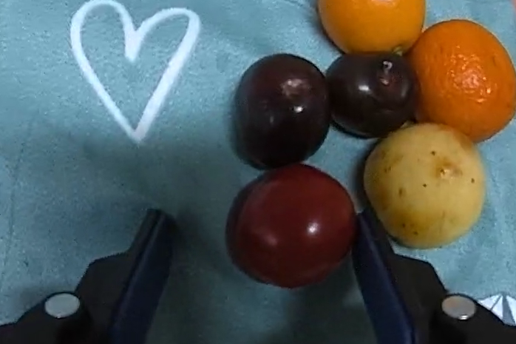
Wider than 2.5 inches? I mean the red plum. no
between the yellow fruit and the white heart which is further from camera the white heart
